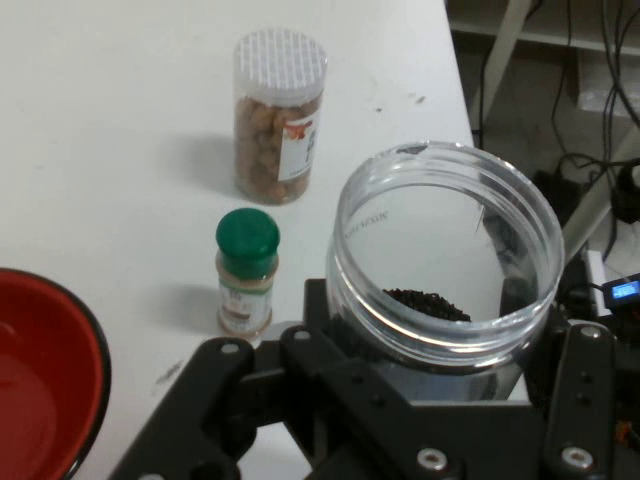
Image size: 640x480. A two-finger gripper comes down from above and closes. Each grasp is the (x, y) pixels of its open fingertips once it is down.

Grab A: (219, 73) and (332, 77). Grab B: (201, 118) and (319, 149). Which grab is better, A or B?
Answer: A

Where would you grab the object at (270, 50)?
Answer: [[218, 86], [336, 97]]

